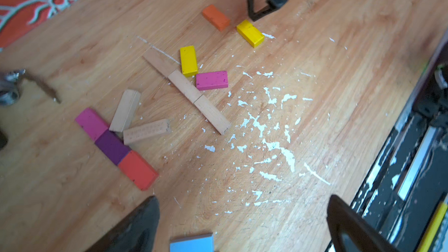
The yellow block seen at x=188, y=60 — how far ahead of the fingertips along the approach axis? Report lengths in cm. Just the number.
28
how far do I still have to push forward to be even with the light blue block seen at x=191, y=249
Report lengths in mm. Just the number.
67
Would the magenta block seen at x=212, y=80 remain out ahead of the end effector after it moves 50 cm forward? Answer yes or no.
No
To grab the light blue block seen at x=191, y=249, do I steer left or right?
left
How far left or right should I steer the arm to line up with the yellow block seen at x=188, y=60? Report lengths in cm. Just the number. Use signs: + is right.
-11
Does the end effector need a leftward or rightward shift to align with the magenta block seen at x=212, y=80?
left
